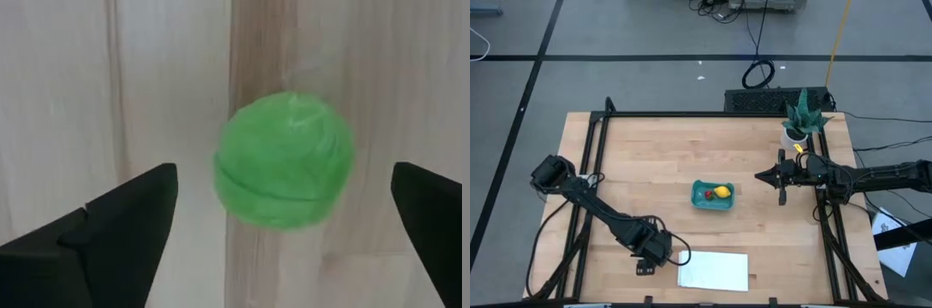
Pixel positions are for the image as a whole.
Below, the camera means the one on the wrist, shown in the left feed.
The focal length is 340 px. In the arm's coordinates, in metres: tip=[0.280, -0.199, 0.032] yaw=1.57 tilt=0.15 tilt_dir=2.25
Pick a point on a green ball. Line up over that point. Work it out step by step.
Green ball: at (284, 160)
Going straight down, the gripper lands at: (288, 181)
Gap right in the image ≈ -0.002 m
Gap up in the image ≈ 0.008 m
Image right, in the arm's axes = (cos(yaw), sin(yaw)) = (cos(1.57), sin(1.57)) = (0.001, 1.000)
Image up, in the arm's axes = (-sin(yaw), cos(yaw)) = (-1.000, 0.001)
Move = gap right × image right + gap up × image up = -0.002 × (0.001, 1.000) + 0.008 × (-1.000, 0.001) = (-0.008, -0.002) m
New position = tip + move = (0.280, -0.199) + (-0.008, -0.002) = (0.272, -0.201) m
Length of the move = √((-0.008)² + (-0.002)²) = 0.008 m
Lined up before moving (within 0.02 m)? 0.008 < 0.02, so yes
